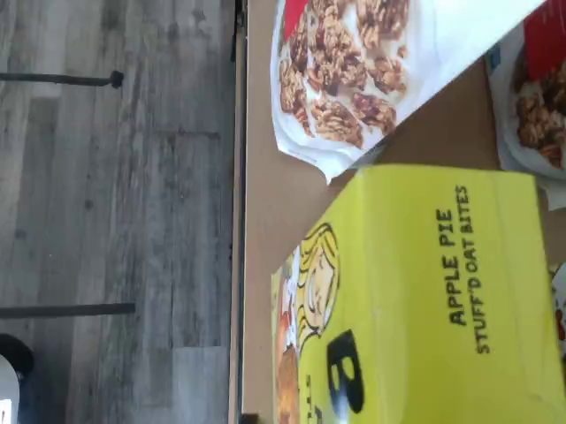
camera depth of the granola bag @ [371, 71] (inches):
8.1
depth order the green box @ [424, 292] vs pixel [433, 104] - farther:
pixel [433, 104]
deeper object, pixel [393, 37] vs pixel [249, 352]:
pixel [249, 352]
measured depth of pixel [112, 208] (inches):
39.8
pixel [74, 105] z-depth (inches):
41.9
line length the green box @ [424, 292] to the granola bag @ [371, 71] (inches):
4.3
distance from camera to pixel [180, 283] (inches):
38.8
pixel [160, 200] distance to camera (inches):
40.5
